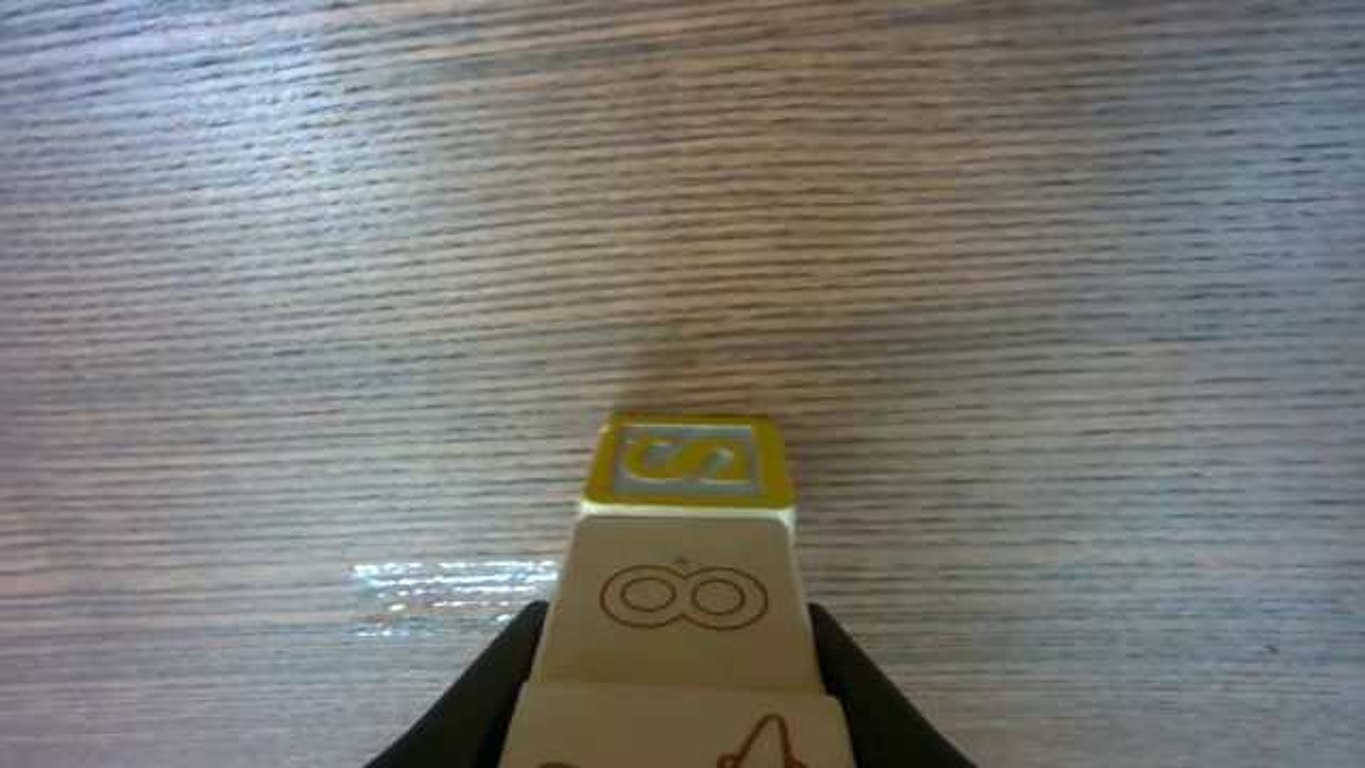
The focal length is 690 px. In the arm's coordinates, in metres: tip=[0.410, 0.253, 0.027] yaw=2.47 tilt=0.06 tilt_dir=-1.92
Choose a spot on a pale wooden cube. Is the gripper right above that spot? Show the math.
Pale wooden cube: pixel (585, 724)
Spot straight below the gripper: (680, 495)
Offset right in the picture: about -0.007 m
Offset up in the picture: about 0.014 m (measured parallel to the ground, though from here the point appears below the landing spot)
Picture right, in the arm's axes = (cos(yaw), sin(yaw)) = (cos(2.47), sin(2.47)) = (-0.783, 0.622)
Picture up, in the arm's axes = (-sin(yaw), cos(yaw)) = (-0.622, -0.783)
Move = offset right * picture right + offset up * picture up = -0.007 * (-0.783, 0.622) + 0.014 * (-0.622, -0.783) = (-0.003, -0.015) m
New position = tip + move = (0.410, 0.253) + (-0.003, -0.015) = (0.407, 0.238) m
Distance to move = sqrt((-0.003)^2 + (-0.015)^2) = 0.015 m
Lined up (within 0.02 m)? 0.015 < 0.02, so yes
